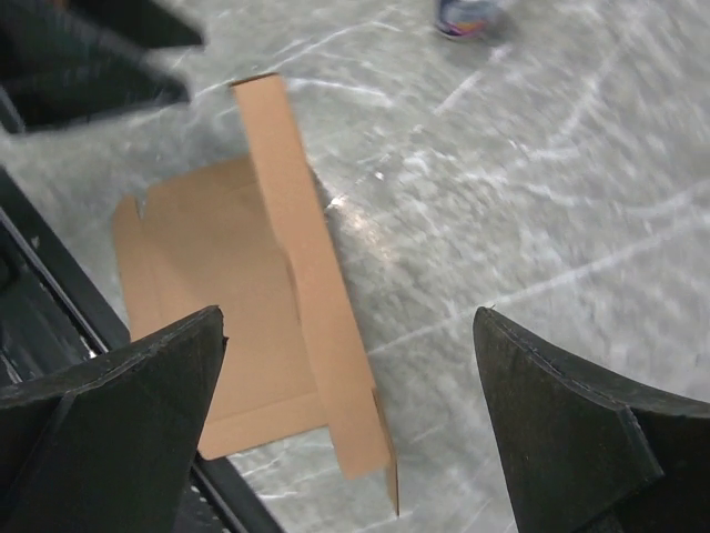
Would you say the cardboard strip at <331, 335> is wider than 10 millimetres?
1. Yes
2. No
1
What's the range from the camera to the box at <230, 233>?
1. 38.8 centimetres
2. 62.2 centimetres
1
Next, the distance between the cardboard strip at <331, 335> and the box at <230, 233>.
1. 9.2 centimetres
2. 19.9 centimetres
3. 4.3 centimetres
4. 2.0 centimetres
2
